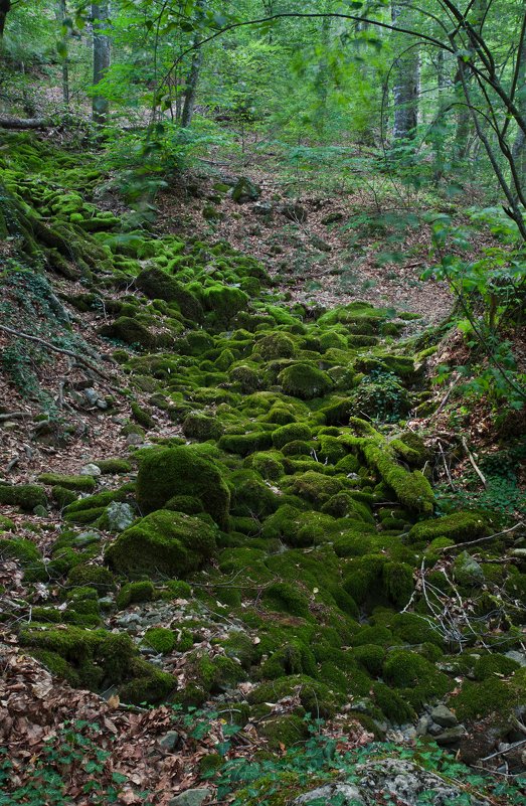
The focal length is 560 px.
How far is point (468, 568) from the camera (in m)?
5.320
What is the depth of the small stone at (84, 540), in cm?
517.6
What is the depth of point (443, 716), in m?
3.941
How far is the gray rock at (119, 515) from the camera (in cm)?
552.7
